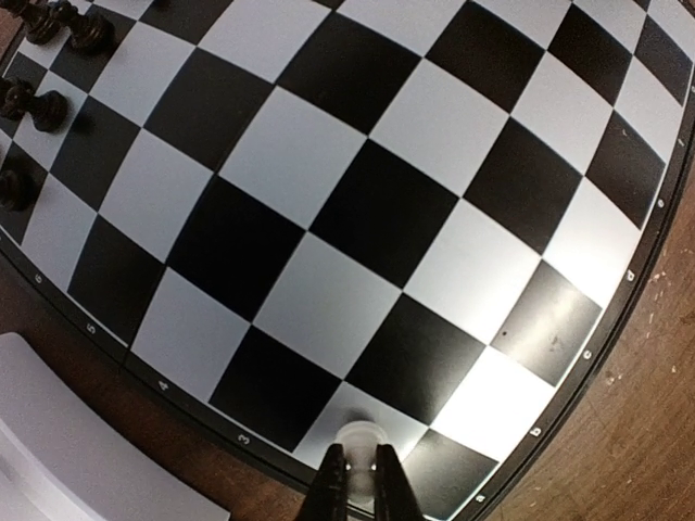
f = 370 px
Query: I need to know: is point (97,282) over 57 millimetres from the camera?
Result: Yes.
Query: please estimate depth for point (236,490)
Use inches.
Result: 4.9 inches.
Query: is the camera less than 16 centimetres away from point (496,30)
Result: Yes.
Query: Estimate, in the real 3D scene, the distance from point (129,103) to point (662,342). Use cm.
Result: 23.2 centimetres.
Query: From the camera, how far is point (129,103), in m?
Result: 0.096 metres.
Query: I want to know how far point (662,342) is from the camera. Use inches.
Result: 4.9 inches.
